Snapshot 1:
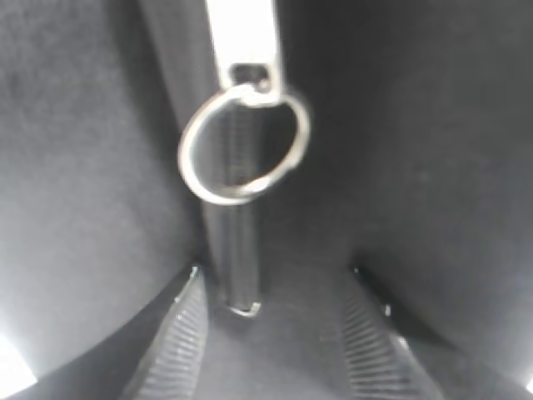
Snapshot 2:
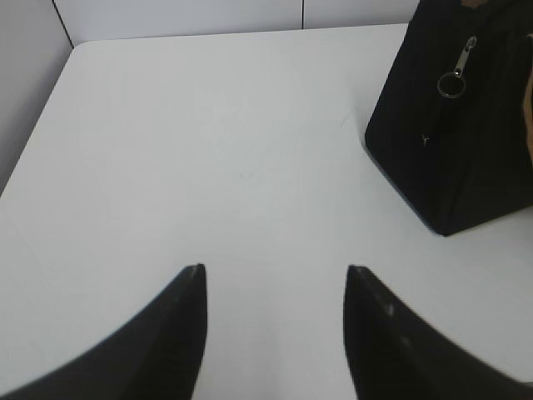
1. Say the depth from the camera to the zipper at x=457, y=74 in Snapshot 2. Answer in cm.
About 32.9 centimetres from the camera.
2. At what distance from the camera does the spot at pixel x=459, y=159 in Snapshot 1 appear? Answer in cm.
It's about 8.8 centimetres away.
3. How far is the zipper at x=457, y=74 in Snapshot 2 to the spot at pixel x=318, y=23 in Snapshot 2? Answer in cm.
Approximately 35.6 centimetres.
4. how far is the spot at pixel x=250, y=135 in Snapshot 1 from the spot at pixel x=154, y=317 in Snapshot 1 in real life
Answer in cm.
~4.5 centimetres
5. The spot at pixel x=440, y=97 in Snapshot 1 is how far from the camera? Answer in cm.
Looks like 8.3 centimetres.
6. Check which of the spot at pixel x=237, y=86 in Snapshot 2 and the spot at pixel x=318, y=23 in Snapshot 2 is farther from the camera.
The spot at pixel x=318, y=23 in Snapshot 2, I'd say.
